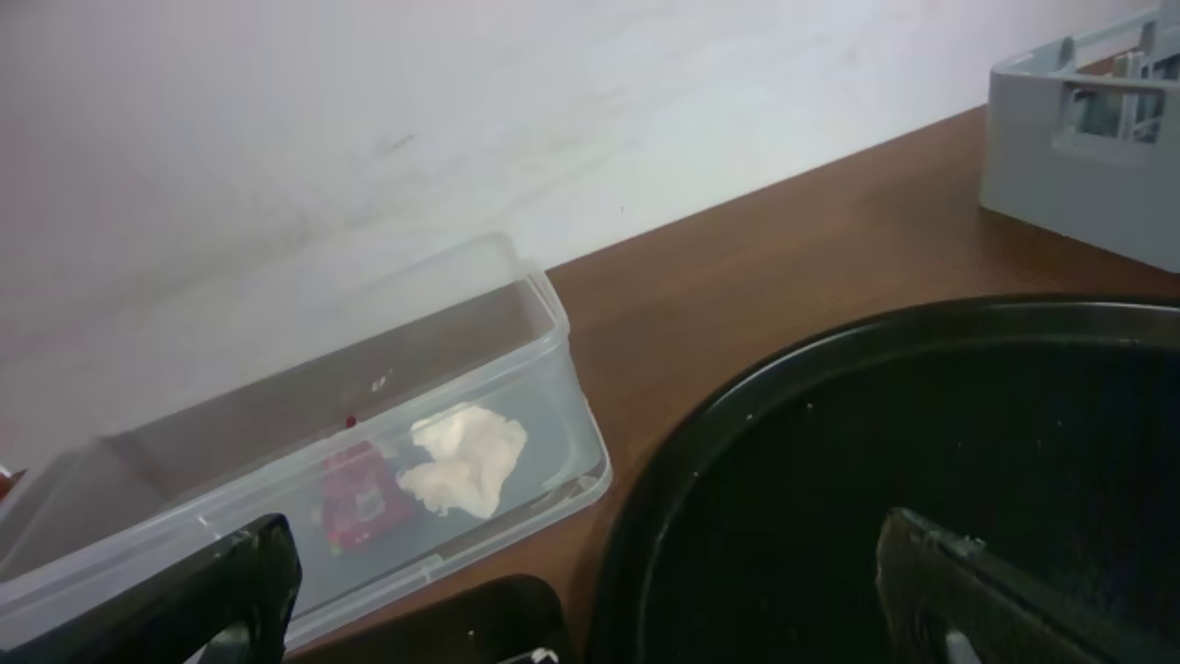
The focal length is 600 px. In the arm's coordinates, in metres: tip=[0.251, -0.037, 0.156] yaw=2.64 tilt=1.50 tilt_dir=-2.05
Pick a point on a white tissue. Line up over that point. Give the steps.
White tissue: at (472, 441)
Going straight down, the gripper lands: below the image
Offset right in the image ≈ -0.096 m
Offset up in the image ≈ 0.175 m
Image right, in the arm's axes = (cos(yaw), sin(yaw)) = (cos(2.64), sin(2.64)) = (-0.877, 0.481)
Image up, in the arm's axes = (-sin(yaw), cos(yaw)) = (-0.481, -0.877)
Move = offset right × image right + offset up × image up = -0.096 × (-0.877, 0.481) + 0.175 × (-0.481, -0.877) = (0.000, -0.200) m
Goal = tip + move = (0.251, -0.037) + (0.000, -0.200) = (0.251, -0.237) m
Length of the move = √(0.000² + (-0.200)²) = 0.200 m
Lined up before the move (within 0.02 m)? 0.200 ≥ 0.02, so no
